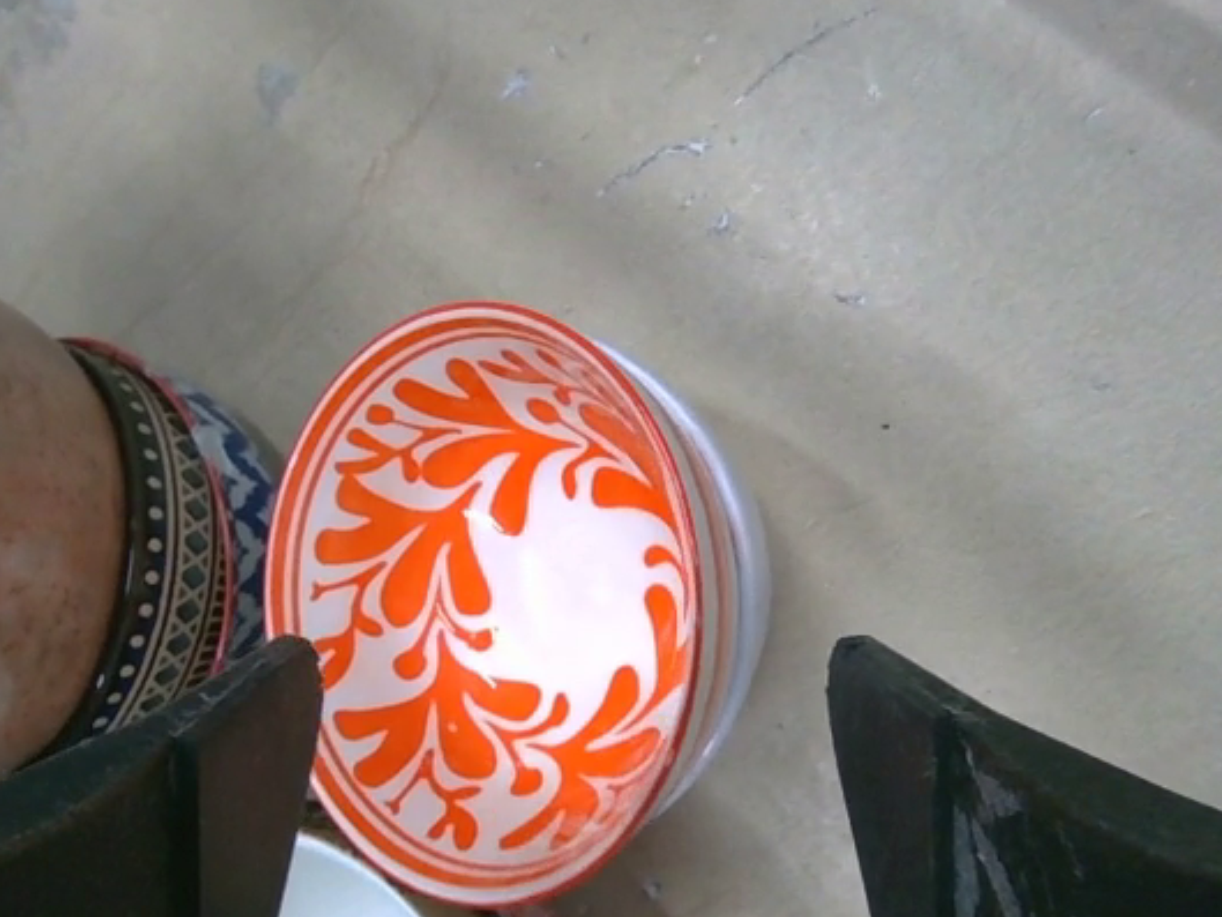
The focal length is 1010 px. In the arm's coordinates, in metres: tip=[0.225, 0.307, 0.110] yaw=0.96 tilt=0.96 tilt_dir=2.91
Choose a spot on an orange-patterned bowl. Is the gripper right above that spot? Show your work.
Orange-patterned bowl: at (488, 564)
Going straight down, the gripper lands at: (771, 605)
Offset right in the image: about -0.061 m
Offset up in the image: about 0.010 m
Image right, in the arm's axes = (cos(yaw), sin(yaw)) = (cos(0.96), sin(0.96)) = (0.574, 0.819)
Image up, in the arm's axes = (-sin(yaw), cos(yaw)) = (-0.819, 0.574)
Move = offset right * image right + offset up * image up = -0.061 * (0.574, 0.819) + 0.010 * (-0.819, 0.574) = (-0.043, -0.044) m
Target = tip + move = (0.225, 0.307) + (-0.043, -0.044) = (0.182, 0.263) m
Length of the move = sqrt((-0.043)^2 + (-0.044)^2) = 0.062 m
Lined up (within 0.02 m)? 0.062 >= 0.02, so no
